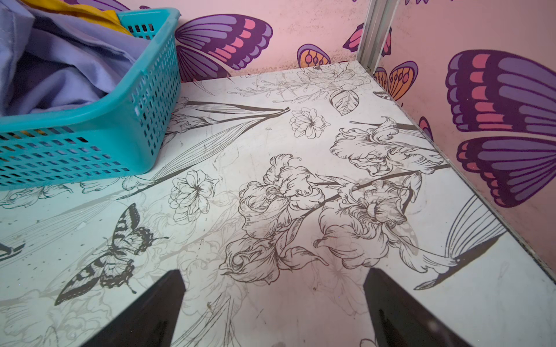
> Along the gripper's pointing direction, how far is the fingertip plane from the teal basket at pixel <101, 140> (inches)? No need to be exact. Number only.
4
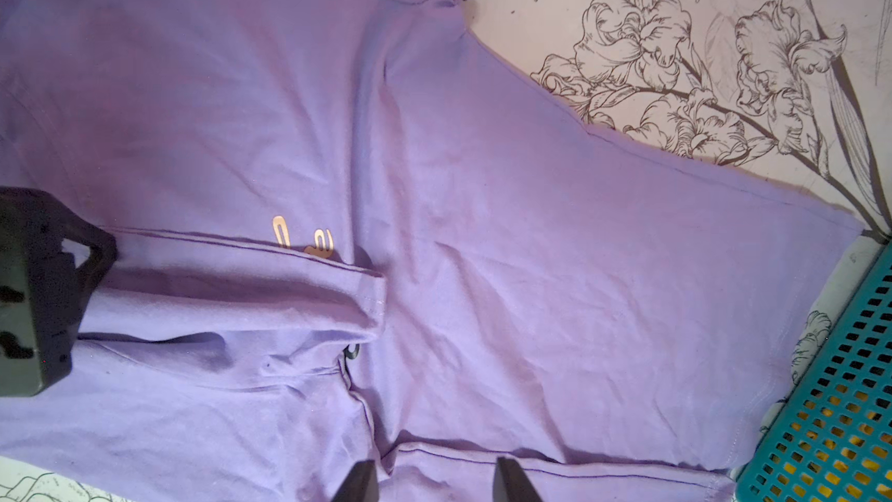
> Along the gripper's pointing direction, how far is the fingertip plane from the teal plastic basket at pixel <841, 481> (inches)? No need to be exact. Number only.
4
